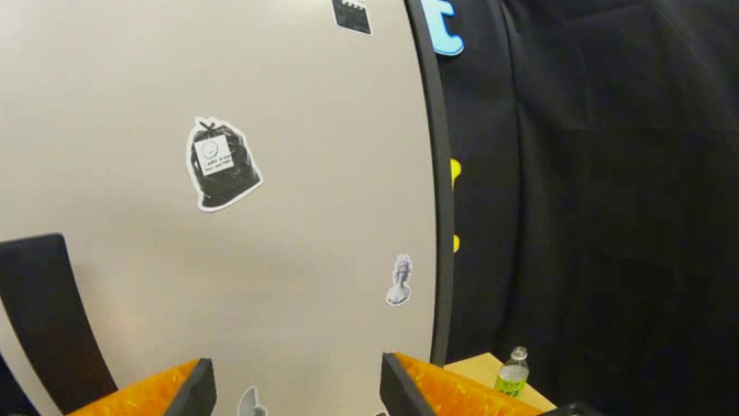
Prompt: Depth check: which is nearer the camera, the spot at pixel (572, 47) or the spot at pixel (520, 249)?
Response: the spot at pixel (572, 47)

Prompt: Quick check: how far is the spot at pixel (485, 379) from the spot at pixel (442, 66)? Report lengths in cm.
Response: about 90.0 centimetres

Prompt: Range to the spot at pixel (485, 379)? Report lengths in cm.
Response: about 74.0 centimetres

